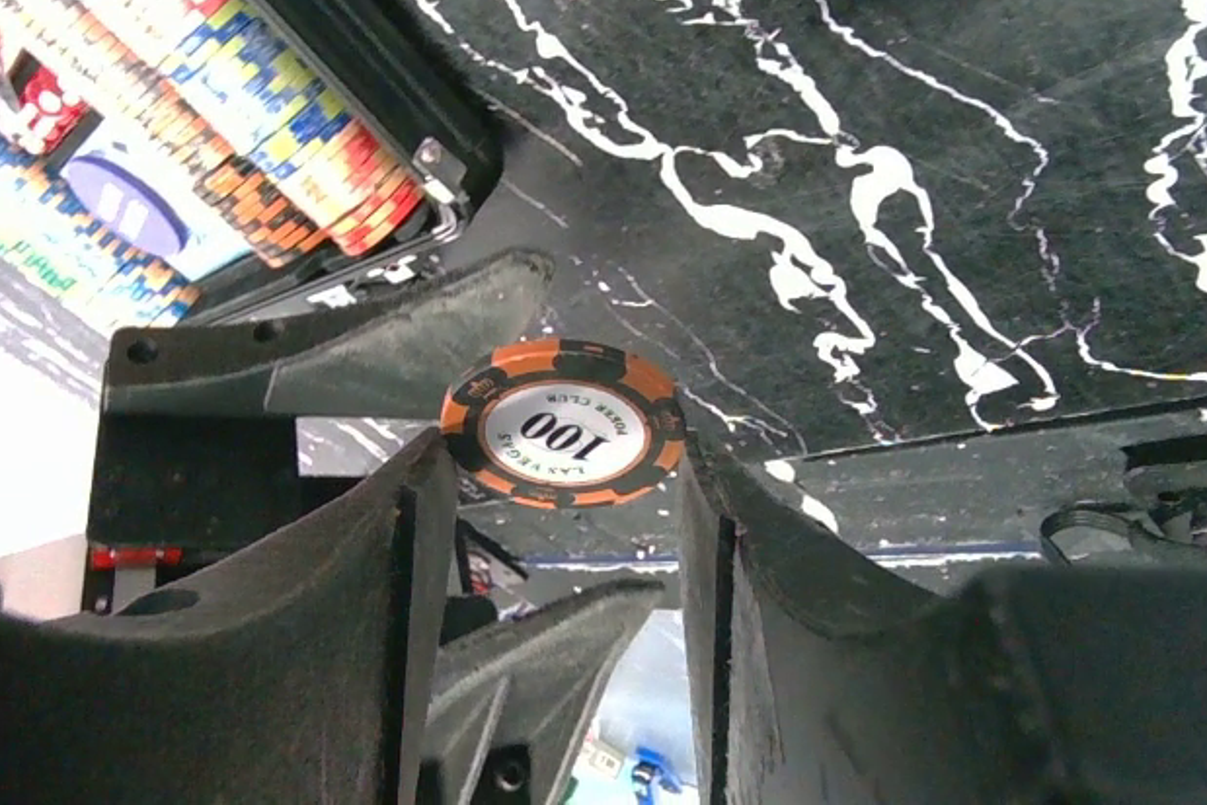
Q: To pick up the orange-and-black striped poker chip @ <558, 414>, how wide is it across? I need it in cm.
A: 3.9 cm
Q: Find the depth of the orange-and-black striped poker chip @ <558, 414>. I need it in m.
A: 0.134 m
